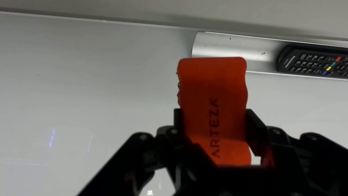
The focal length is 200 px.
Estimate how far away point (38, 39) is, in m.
0.345
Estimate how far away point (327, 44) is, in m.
0.328
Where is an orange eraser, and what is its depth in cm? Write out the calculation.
Position in the image: (211, 81)
Edges: (182, 113), (245, 110)
Span in pixels = √((245 − 182)² + (113 − 110)²) = 63 px
Physical span ≈ 4.8 cm
Depth = focal length × physical span ÷ span in pixels = 200 × 4.8 ÷ 63 = 15.2 cm
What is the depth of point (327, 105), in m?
0.379
